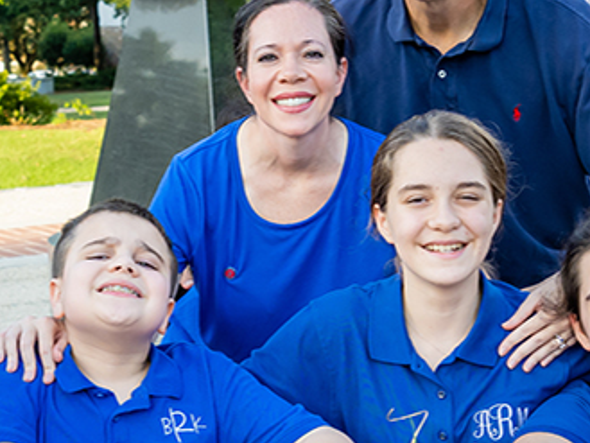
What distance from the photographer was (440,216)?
2484mm

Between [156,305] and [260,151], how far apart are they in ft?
2.57

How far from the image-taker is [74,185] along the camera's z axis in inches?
530

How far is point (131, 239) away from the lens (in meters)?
2.49

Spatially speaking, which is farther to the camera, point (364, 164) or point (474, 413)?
point (364, 164)

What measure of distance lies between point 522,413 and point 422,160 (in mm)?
532

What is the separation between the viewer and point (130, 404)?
7.97 ft

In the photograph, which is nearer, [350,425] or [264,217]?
[350,425]

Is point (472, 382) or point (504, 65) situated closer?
point (472, 382)

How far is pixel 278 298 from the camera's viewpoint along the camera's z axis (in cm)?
309

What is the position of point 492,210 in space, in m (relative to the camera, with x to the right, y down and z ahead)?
(0.39, -0.02, 2.55)

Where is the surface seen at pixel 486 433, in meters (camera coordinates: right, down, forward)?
(0.37, 0.41, 2.44)

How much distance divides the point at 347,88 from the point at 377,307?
1.12m

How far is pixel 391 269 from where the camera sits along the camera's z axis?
299 centimetres

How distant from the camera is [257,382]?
99.1 inches

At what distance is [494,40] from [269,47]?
65cm

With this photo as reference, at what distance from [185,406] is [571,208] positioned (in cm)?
145

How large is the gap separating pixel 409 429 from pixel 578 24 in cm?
131

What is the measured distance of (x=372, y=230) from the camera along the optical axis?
9.95 ft

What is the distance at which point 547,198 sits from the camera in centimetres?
346

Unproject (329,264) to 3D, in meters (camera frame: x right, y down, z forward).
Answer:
(0.08, 0.10, 3.06)
